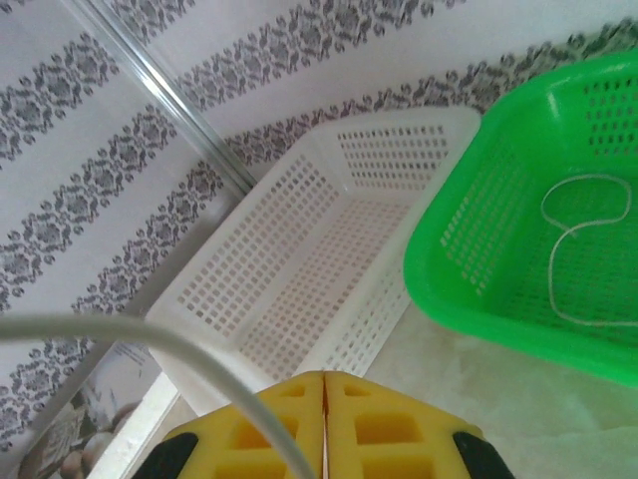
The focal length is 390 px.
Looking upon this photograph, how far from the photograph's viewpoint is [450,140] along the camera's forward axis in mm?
390

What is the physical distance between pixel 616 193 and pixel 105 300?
27.65 inches

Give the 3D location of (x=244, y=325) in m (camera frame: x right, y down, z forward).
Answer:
(-0.093, 0.102, 0.489)

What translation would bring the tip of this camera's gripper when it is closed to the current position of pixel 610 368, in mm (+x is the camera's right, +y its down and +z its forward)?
(132, 21, 83)

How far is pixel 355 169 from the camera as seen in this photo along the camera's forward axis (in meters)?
0.530

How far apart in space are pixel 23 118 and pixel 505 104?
2.088 ft

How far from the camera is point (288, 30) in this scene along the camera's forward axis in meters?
0.493

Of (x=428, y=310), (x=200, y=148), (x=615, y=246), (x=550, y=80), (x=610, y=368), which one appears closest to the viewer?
(x=610, y=368)

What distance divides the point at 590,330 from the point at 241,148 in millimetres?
636

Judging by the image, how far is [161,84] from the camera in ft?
2.240

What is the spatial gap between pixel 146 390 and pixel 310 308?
0.219 meters

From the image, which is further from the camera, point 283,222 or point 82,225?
point 82,225

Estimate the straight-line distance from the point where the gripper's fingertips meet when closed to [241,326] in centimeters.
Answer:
41.3

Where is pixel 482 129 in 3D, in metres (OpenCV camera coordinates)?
(0.142, -0.099, 0.339)

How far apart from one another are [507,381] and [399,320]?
4.49 inches

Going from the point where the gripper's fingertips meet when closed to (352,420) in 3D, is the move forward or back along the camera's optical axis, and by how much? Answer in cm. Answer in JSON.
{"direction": "back", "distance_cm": 2.5}

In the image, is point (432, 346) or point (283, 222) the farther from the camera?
point (283, 222)

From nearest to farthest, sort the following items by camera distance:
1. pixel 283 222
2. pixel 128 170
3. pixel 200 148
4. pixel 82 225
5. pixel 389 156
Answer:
pixel 389 156, pixel 283 222, pixel 82 225, pixel 128 170, pixel 200 148

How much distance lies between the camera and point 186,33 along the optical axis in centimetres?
58.0

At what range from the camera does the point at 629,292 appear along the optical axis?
27.7cm

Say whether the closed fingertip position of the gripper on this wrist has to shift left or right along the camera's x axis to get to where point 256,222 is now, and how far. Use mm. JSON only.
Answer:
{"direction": "left", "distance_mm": 80}

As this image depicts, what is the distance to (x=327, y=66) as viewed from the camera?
50.8cm

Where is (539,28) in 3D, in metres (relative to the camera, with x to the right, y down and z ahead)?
(0.205, -0.200, 0.360)

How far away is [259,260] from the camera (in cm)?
50.4

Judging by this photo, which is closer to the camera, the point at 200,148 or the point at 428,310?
the point at 428,310

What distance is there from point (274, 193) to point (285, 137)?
0.615 ft

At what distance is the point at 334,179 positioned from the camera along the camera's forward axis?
21.80 inches
